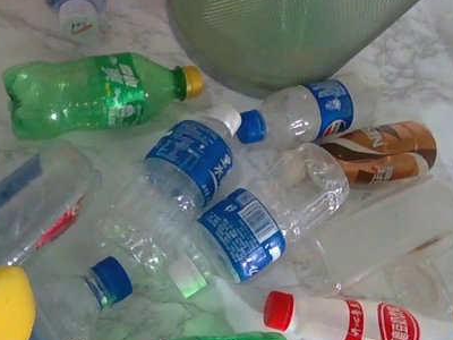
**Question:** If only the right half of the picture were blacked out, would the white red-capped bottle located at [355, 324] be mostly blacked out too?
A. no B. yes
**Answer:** B

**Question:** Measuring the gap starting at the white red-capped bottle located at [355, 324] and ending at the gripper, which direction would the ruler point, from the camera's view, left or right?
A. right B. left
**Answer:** B

